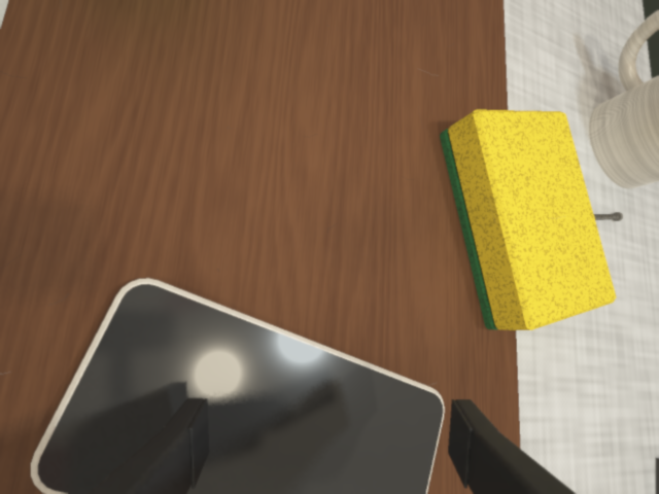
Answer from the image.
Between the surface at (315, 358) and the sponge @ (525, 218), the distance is 5 in.
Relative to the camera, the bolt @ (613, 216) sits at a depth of 11 in.
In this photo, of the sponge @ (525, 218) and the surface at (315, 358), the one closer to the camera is the surface at (315, 358).
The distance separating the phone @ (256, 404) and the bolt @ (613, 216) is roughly 10 in.
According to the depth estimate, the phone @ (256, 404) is 6 in from the camera.
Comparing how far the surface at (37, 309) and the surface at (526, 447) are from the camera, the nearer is the surface at (37, 309).
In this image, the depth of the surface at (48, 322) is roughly 5 in.
